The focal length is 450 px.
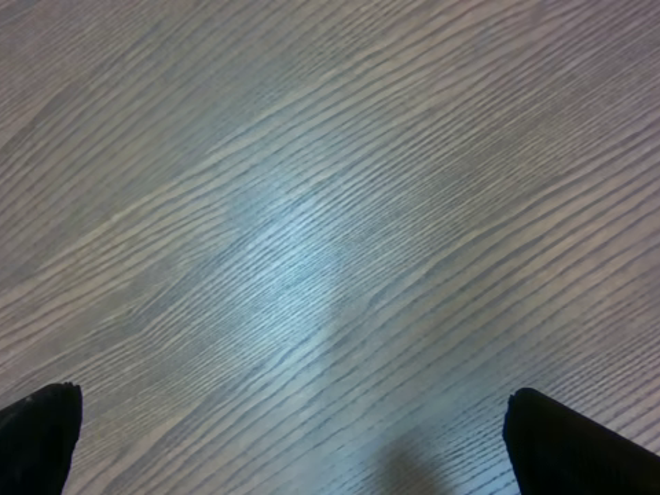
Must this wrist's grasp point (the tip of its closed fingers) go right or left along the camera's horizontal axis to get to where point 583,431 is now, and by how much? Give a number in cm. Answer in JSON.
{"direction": "right", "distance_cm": 4.9}

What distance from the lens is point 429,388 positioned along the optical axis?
0.329 meters

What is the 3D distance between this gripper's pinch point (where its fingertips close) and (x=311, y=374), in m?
0.248

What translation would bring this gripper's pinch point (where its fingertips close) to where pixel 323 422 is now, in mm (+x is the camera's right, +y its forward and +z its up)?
(3, 238, -96)

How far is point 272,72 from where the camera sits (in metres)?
0.351

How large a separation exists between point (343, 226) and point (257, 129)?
102 millimetres

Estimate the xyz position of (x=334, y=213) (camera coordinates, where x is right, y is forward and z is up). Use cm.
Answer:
(0.3, 34.1, 2.6)

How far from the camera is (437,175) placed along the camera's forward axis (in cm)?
33.8

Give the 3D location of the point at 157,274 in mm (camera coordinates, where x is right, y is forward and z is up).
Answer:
(-138, 346, -21)

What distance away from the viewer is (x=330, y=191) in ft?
1.123

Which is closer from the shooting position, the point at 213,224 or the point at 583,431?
the point at 583,431

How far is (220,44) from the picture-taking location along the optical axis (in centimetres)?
35.5

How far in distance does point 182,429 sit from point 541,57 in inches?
15.37

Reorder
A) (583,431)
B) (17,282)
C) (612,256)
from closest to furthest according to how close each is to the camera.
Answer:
1. (583,431)
2. (612,256)
3. (17,282)

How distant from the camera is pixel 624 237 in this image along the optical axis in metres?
0.328

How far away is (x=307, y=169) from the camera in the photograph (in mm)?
344

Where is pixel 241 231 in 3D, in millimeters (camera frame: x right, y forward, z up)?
(-70, 345, 12)

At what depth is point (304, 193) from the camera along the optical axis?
1.127ft

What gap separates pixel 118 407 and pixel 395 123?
310 mm

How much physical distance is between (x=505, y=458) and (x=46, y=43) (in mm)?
494

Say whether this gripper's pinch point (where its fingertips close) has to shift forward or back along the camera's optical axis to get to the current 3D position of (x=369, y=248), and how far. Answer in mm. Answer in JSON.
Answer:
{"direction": "forward", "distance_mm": 243}

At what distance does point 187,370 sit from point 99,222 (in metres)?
0.141

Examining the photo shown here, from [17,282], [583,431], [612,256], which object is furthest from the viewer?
[17,282]

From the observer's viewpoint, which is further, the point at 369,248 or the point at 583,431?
the point at 369,248

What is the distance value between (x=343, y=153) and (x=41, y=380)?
30.6cm

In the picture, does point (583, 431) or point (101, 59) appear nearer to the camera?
point (583, 431)

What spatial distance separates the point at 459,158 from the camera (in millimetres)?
338
